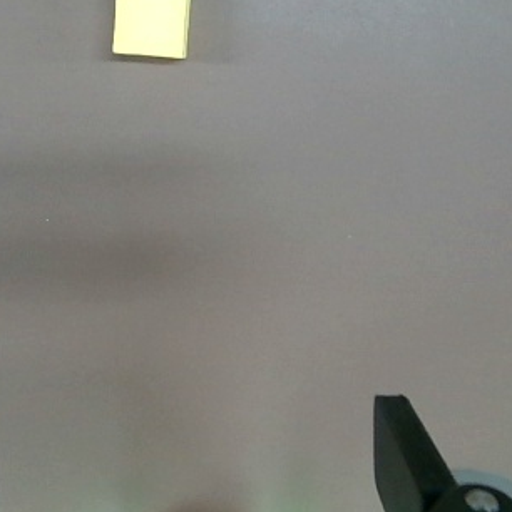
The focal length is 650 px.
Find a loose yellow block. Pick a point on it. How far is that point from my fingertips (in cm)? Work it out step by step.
Where the fingertips would meet: pixel (183, 409), depth ≈ 16.4 cm
Loose yellow block: pixel (151, 20), depth ≈ 56.1 cm
Forward = object depth - fingertip depth = 56.1 - 16.4 = 39.7 cm
Right of the fingertips ≈ -5.4 cm
Down from the fingertips ≈ -19.2 cm
Straight-line distance = √(forward² + right² + down²) = √(39.7² + (-5.4)² + (-19.2)²) = 44.4 cm
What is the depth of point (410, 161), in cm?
64.1
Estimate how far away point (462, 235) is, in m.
0.65
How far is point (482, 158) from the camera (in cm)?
63.9
